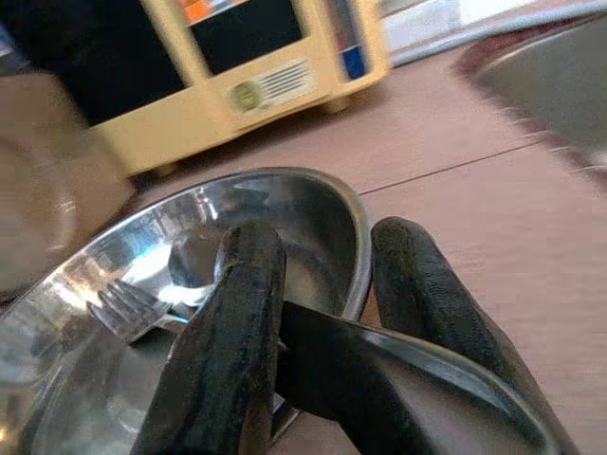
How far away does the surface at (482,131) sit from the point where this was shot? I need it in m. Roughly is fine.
0.21 m

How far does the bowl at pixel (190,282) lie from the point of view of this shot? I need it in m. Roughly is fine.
0.18 m

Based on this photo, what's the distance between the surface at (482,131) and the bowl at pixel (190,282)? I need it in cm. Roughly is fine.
17 cm

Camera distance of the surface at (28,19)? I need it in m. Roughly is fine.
0.24 m

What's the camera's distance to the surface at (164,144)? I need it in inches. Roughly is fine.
11 in

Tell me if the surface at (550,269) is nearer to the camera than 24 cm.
yes

